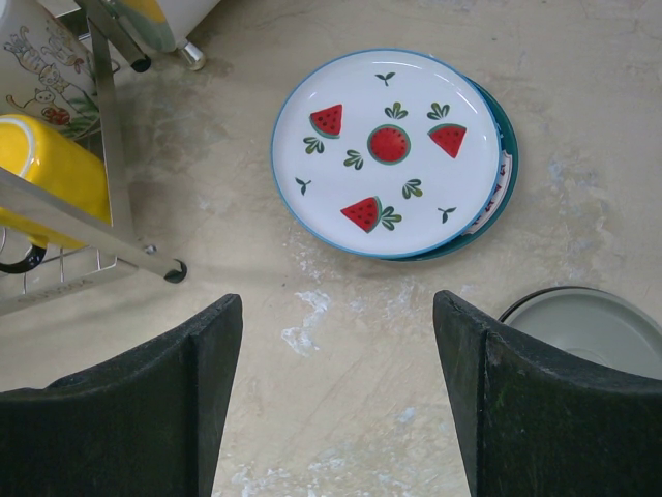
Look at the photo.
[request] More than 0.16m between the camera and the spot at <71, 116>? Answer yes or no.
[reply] Yes
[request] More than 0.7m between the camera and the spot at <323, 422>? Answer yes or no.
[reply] No
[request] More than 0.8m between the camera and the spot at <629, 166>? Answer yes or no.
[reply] No
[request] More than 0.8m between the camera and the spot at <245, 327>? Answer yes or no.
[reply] No
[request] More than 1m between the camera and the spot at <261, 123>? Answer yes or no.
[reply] No
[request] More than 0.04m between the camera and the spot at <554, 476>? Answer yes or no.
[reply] Yes
